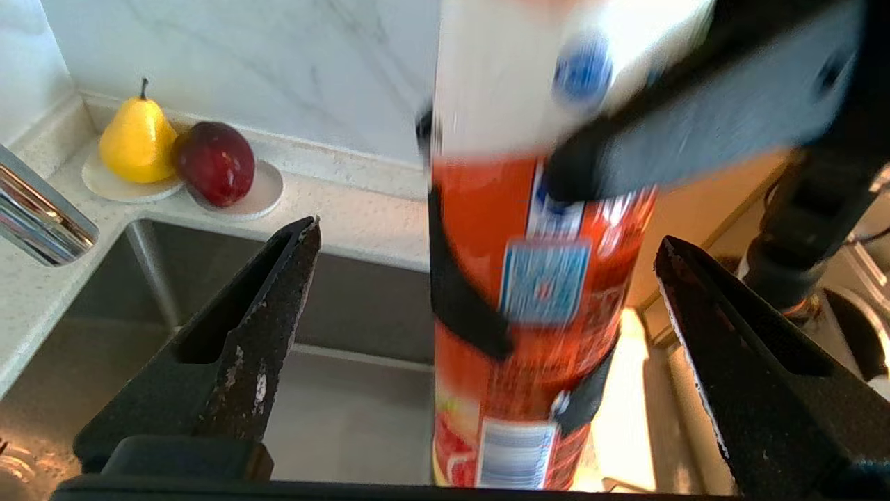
**If the photo were mistakenly rotated 180 degrees and then flipped left-to-right, which side of centre would the chrome tap be on, right or left?**
Left

**Were both items moved onto the same ray from the camera without changing their distances, which would be the occluded one, the chrome tap or the red fruit at pixel <211, 154>?**
The red fruit

**If air were blown at the chrome tap from the photo's middle outward, which way would the chrome tap be pushed, right or left?**
Left

**To put the pear dead centre, is aiming the camera a bit more to the right the correct fix?**
No

